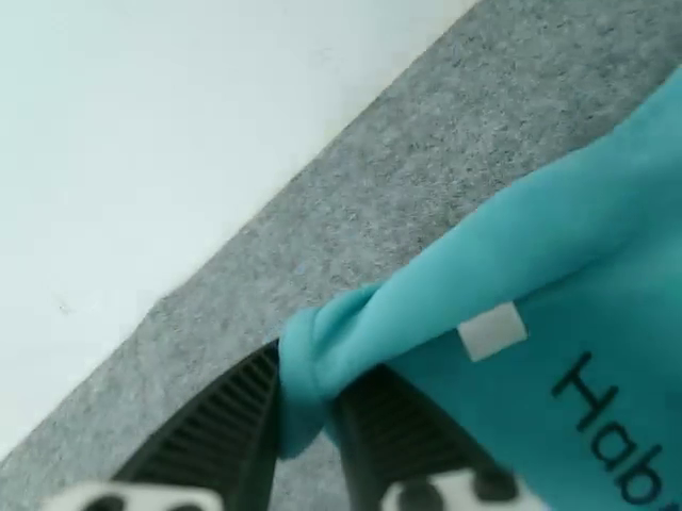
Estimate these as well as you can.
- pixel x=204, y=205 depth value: 31 centimeters.
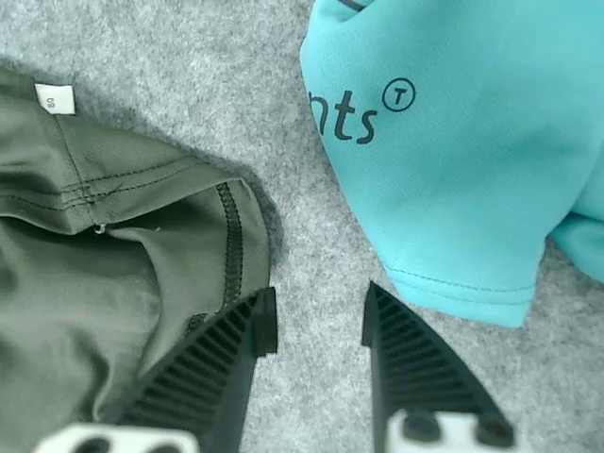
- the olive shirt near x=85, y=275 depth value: 16 centimeters.
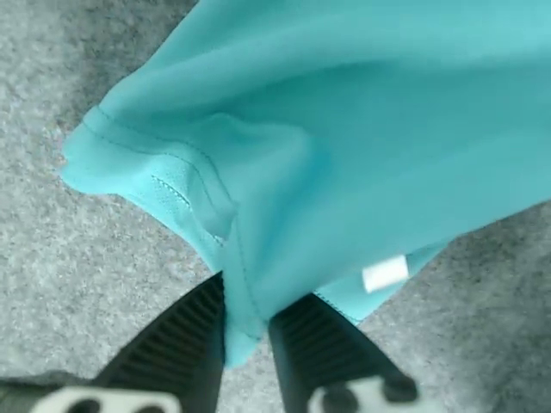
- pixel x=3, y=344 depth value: 19 centimeters.
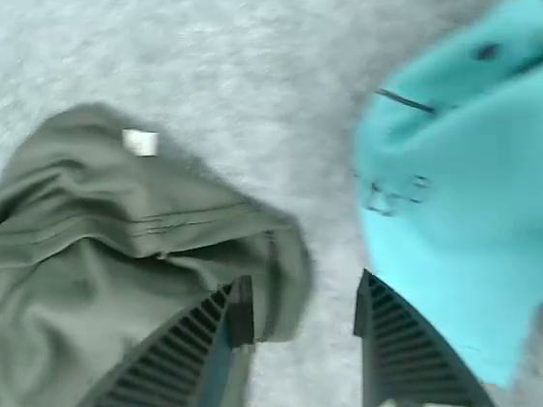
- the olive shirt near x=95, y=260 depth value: 20 centimeters.
